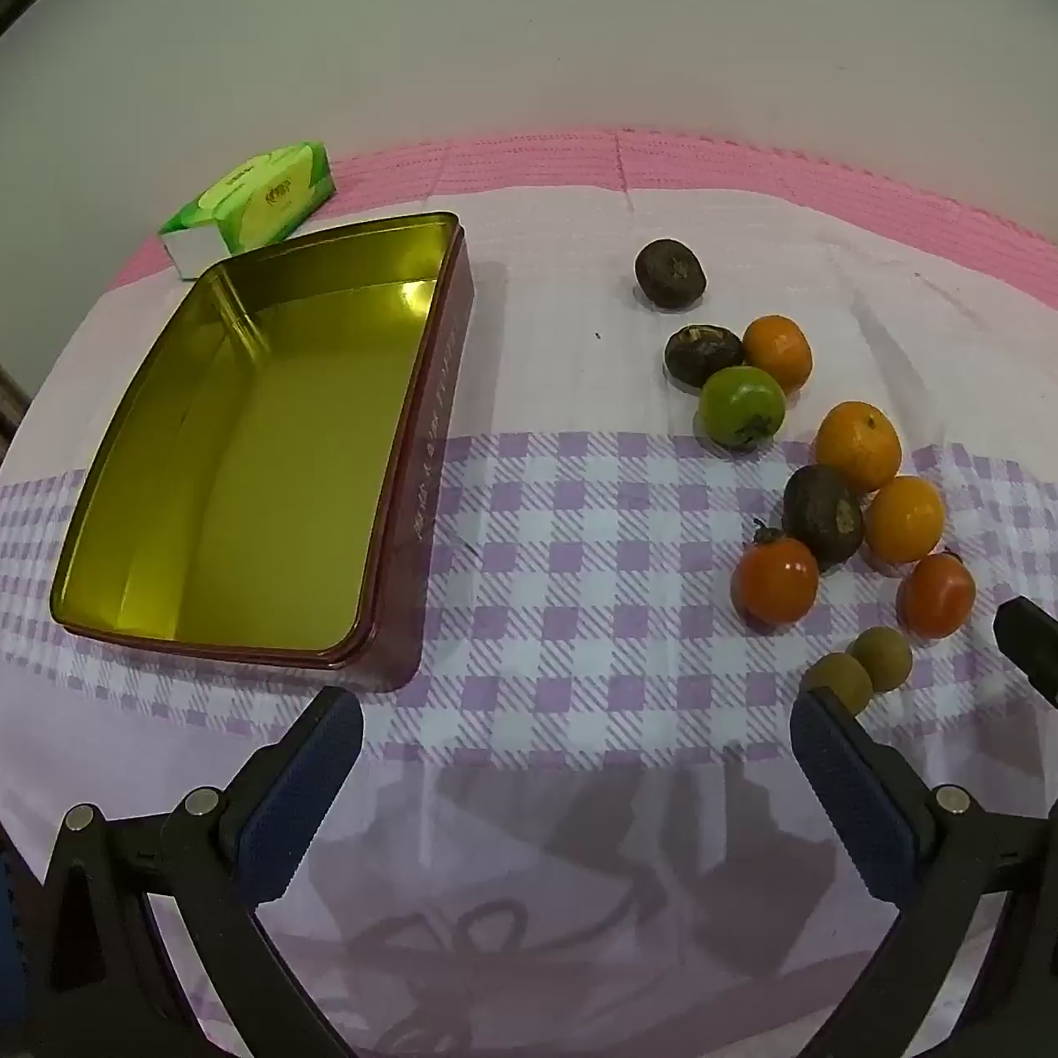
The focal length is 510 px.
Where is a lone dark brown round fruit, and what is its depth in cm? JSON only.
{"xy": [669, 274], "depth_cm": 23.9}
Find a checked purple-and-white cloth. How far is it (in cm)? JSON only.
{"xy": [580, 558], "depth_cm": 19.3}
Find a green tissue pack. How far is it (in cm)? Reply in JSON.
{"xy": [264, 195], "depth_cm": 27.1}
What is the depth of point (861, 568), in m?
0.191
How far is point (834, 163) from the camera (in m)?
0.374
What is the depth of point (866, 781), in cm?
7.1
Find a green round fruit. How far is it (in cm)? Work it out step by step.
Position in the image: (742, 406)
Endpoints: (709, 377), (771, 439)
Apparent span = sqrt((771 - 709)**2 + (439 - 377)**2) = 88 px
Actual span ~ 3.5 cm
Depth = focal length * actual span / apparent span = 510 * 3.5 / 88 = 20.3 cm
